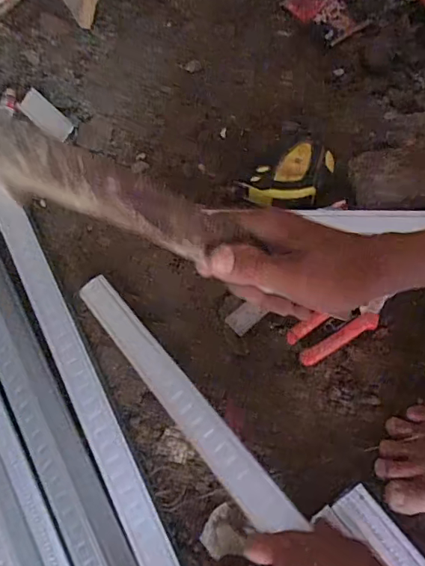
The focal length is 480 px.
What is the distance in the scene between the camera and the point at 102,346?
0.53 meters

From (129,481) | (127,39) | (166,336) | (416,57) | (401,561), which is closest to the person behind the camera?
(401,561)

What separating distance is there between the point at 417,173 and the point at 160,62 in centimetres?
38.1

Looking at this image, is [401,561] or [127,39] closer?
[401,561]

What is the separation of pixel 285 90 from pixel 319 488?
487 mm

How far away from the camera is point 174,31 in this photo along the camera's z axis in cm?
68.9

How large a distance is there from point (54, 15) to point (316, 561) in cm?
75.3

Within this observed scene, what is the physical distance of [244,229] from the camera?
0.30 m

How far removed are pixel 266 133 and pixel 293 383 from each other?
0.32 meters

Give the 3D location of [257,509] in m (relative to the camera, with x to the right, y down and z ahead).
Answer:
(0.038, 0.190, 0.411)

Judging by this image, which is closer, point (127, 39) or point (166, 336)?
point (166, 336)

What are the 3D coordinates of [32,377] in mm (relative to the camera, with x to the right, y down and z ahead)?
(-182, 96, 501)

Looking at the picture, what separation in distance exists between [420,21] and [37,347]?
652 millimetres

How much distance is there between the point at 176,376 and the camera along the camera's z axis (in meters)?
0.48

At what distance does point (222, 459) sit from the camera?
0.43 metres

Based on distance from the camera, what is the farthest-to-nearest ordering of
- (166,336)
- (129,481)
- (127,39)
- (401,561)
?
(127,39) → (166,336) → (129,481) → (401,561)

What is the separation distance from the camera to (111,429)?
498mm

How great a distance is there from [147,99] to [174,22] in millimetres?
136

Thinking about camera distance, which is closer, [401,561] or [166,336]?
[401,561]

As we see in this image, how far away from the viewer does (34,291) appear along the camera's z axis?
0.55m

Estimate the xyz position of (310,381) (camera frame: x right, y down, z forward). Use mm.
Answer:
(104, 104, 512)

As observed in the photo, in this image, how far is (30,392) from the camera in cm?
49.3

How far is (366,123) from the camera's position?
60.1cm
